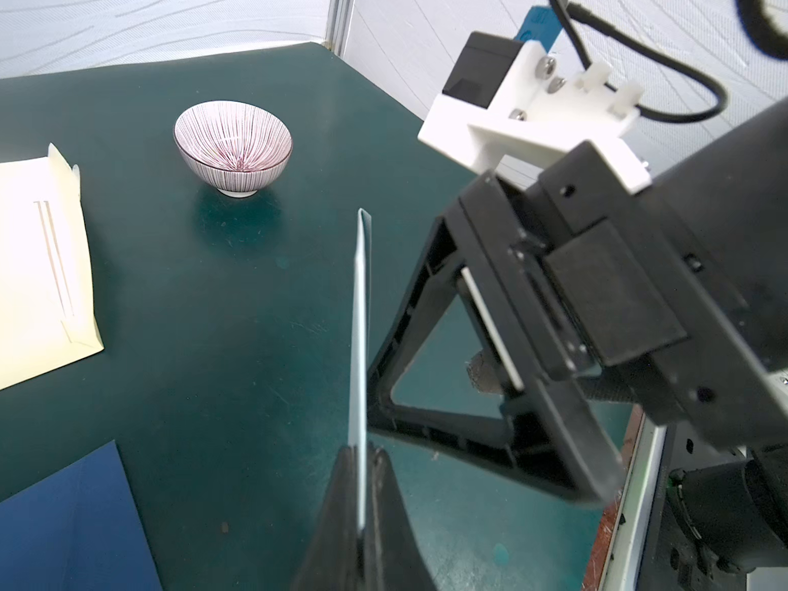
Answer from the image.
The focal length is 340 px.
Width-wise, the bowl comes in at 11.1cm.
Seen from the camera, the bowl lies at a depth of 38.2cm.
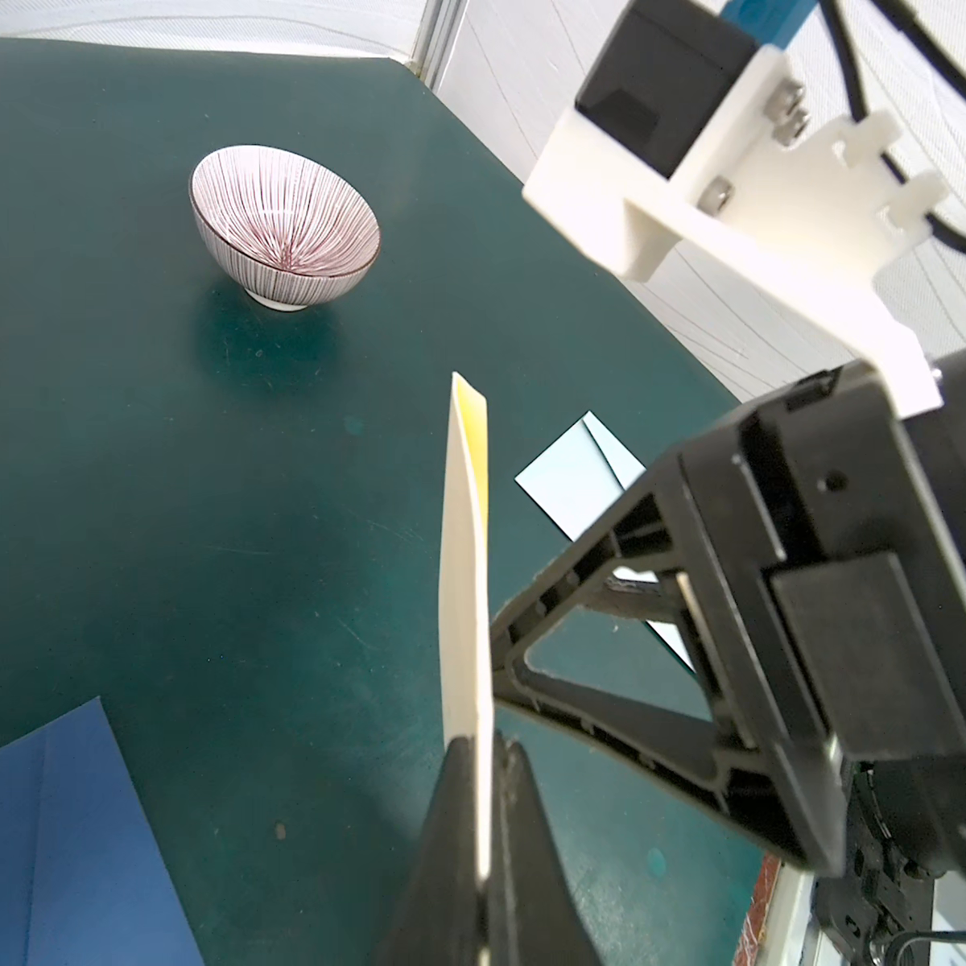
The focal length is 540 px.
Width-wise, the striped bowl comes in at 11.4cm.
Seen from the camera, the striped bowl lies at a depth of 37.6cm.
